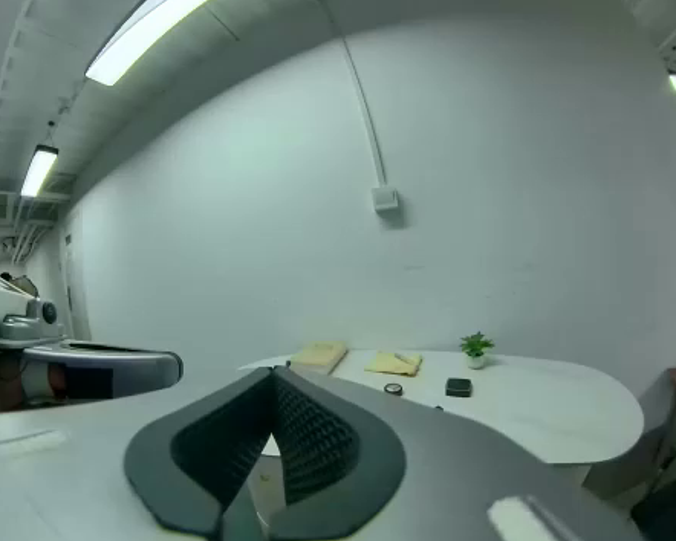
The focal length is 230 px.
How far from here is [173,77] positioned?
1044mm

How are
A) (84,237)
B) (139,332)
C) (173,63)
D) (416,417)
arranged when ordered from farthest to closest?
(84,237), (139,332), (173,63), (416,417)

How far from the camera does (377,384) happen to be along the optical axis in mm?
687

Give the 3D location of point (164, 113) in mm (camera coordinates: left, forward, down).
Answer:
(1164, 1117, -1132)

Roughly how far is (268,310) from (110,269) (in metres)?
1.69

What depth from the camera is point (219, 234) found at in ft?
3.54

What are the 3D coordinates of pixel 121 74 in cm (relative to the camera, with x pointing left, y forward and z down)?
(106.7, 62.1, -106.6)

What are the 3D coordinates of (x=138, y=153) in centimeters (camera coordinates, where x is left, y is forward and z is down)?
(148.1, 121.0, -91.7)

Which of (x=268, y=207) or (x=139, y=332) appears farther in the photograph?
(x=139, y=332)

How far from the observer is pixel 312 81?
894 mm

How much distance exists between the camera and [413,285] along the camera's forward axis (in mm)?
900

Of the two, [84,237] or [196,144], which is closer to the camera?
[196,144]

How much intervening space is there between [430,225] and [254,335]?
3.054 ft

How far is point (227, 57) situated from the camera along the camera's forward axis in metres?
0.97

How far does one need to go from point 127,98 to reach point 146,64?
0.39 meters

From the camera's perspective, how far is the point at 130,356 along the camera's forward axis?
9.3cm

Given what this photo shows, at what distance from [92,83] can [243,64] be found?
1192mm

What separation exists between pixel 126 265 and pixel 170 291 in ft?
2.09

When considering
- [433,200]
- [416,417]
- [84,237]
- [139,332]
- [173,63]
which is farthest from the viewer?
[84,237]

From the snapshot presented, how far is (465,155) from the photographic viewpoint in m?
0.81

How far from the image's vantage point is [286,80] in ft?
3.01

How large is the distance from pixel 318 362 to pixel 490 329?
0.66m
